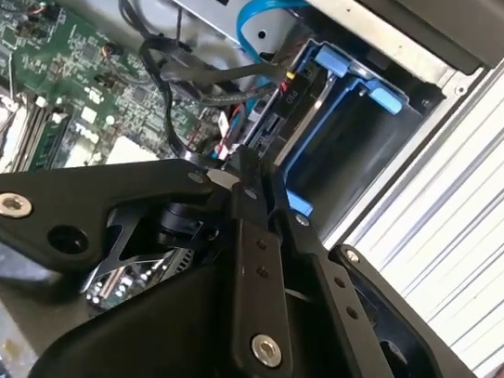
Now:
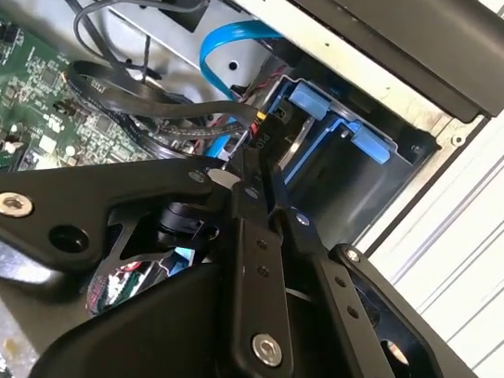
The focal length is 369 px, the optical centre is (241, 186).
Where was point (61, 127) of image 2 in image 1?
[101, 99]
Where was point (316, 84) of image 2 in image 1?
[338, 46]
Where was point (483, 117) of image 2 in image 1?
[482, 69]
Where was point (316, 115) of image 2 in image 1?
[338, 73]
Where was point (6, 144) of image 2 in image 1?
[54, 115]
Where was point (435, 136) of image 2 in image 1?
[441, 88]
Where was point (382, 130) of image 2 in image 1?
[396, 85]
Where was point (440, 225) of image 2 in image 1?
[453, 185]
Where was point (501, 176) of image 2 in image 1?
out of view
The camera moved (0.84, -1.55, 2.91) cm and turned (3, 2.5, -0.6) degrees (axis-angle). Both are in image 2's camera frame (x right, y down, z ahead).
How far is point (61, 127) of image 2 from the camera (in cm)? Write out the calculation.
Match in image 1: (101, 99)
Lens distortion: small
Corrected for the turn = (101, 99) rotated by (-3, -2.5, 0.6) degrees = (85, 116)
Parallax in x = 85 - 61 = 24 px
Pixels from centre = 85 - 241 = -156 px
Depth = (focal length * move right - pixels from centre * move ahead) / parallax = (369 * 0.84 - (-156) * 2.91) / 24 = (309.96 - (-453.96)) / 24 = 763.92 / 24 = 31.8 cm
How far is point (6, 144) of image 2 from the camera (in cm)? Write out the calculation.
Match in image 1: (54, 115)
Lens distortion: small
Corrected for the turn = (54, 115) rotated by (-3, -2.5, 0.6) degrees = (36, 131)
Parallax in x = 36 - 6 = 30 px
Pixels from centre = 36 - 241 = -205 px
Depth = (focal length * move right - pixels from centre * move ahead) / parallax = (369 * 0.84 - (-205) * 2.91) / 30 = (309.96 - (-596.55)) / 30 = 906.51 / 30 = 30.2 cm
